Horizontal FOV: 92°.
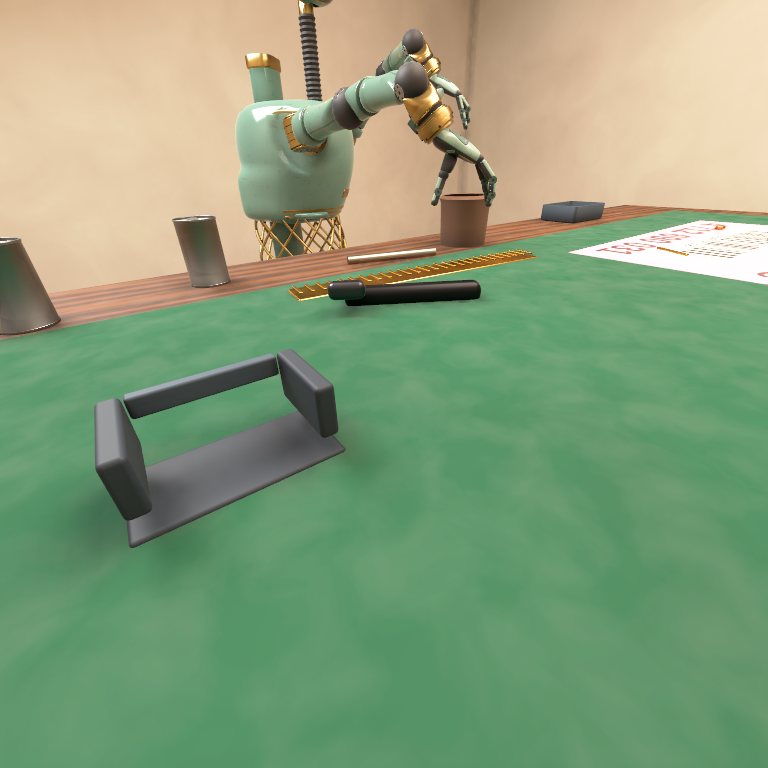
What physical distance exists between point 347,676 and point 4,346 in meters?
0.493

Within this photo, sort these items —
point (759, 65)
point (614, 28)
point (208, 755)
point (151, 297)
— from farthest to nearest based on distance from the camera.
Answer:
point (614, 28)
point (759, 65)
point (151, 297)
point (208, 755)

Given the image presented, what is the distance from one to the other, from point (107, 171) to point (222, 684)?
231.8 cm

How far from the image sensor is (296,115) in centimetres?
87.7

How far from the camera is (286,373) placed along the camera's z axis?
0.235m

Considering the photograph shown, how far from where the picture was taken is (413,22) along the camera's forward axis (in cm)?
223.9

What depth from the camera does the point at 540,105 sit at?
2265 millimetres

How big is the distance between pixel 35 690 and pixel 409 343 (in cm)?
31.8

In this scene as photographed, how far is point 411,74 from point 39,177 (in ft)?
6.297

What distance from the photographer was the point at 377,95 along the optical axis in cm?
66.5

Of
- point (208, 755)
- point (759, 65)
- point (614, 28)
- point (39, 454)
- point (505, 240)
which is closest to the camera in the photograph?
point (208, 755)

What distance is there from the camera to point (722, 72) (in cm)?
160.8

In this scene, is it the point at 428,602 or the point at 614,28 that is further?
the point at 614,28

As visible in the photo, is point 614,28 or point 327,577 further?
point 614,28

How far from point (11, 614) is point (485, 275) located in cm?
59.6

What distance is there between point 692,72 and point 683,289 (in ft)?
6.669

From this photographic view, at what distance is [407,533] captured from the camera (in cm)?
17.9

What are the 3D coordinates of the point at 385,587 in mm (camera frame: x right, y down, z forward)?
(1, 86, 156)

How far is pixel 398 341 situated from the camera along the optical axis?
0.374 meters

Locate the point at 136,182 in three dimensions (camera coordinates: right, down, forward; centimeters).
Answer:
(-122.0, -99.3, 181.1)

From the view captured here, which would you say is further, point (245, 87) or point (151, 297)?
point (245, 87)

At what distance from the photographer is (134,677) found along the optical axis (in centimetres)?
13.1

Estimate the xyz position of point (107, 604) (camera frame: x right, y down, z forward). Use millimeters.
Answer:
(-115, 92, 153)
